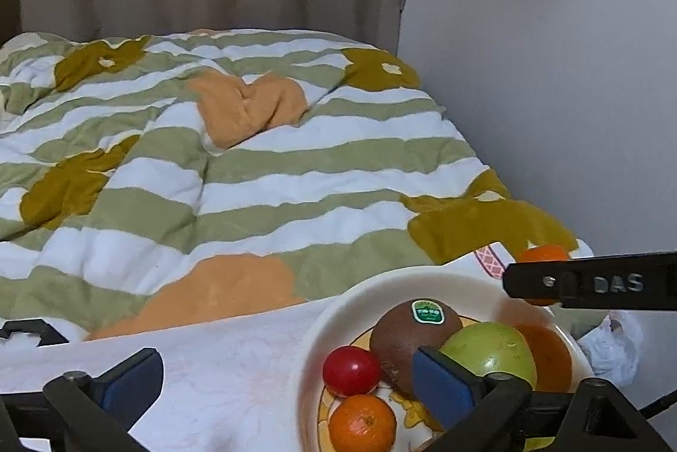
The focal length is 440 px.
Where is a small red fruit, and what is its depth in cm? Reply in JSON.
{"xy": [351, 370], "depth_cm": 22.7}
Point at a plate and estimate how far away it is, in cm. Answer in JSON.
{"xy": [336, 315], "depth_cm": 25.0}
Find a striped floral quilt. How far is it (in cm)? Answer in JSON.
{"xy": [171, 173], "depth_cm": 59.9}
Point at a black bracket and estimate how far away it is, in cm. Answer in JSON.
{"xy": [5, 336], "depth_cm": 40.2}
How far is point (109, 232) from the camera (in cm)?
49.9
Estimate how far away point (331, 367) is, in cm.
23.2
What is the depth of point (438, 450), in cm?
7.1
